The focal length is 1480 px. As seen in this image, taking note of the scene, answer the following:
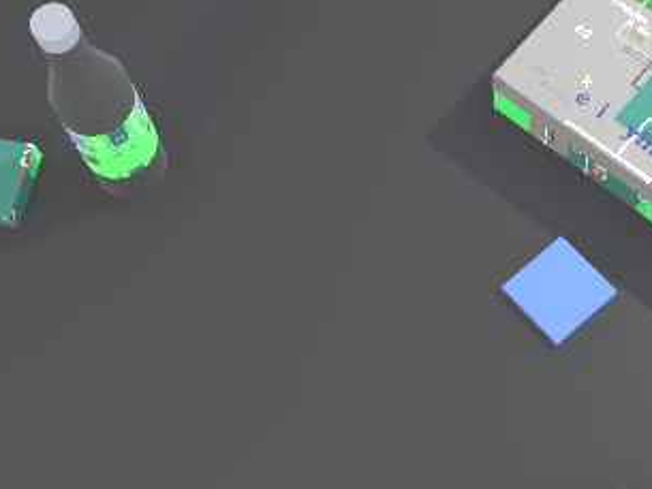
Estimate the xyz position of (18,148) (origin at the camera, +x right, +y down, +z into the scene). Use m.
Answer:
(-0.251, -0.079, 1.238)

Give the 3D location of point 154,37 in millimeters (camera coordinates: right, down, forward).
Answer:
(-146, -178, 1289)

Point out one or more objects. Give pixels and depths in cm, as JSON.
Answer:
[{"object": "tile", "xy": [559, 291], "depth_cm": 115.2}, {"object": "bottle", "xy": [99, 107], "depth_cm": 109.9}]

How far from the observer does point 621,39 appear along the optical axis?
1.172 metres

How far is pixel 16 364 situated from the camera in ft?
3.903

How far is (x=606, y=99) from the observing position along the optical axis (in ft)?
3.785

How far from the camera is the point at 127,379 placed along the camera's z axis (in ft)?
3.852

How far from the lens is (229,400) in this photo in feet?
3.797

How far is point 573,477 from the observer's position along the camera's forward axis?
1.102 meters

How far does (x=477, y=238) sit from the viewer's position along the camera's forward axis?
46.61 inches

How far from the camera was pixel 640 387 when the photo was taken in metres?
1.122
